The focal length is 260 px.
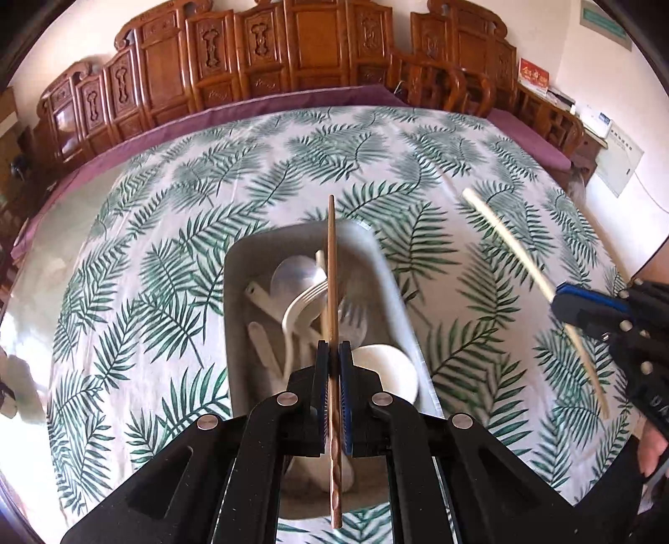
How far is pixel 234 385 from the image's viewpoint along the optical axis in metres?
0.146

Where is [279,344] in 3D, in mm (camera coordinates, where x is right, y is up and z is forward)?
(-46, -50, 209)

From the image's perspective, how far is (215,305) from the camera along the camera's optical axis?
229 mm

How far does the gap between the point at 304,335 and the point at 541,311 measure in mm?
264

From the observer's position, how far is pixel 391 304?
0.623ft

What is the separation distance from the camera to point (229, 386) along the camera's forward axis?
0.139 metres

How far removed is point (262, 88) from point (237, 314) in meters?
1.136

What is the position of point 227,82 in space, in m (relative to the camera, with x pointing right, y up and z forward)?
(-0.468, 0.888, 0.796)

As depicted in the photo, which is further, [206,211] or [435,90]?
[435,90]

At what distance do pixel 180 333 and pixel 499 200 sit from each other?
45.2 cm

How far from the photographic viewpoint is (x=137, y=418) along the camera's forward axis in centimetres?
16.3

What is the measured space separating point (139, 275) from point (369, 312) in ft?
0.889

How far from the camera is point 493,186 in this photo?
13.48 inches

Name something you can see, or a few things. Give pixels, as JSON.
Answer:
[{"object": "brown wooden chopstick", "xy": [332, 268]}]

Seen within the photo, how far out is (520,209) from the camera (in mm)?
316

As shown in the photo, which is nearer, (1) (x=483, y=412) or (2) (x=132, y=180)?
(1) (x=483, y=412)

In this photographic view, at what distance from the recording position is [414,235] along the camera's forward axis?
0.276 m

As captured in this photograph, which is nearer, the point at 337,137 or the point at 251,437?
the point at 251,437
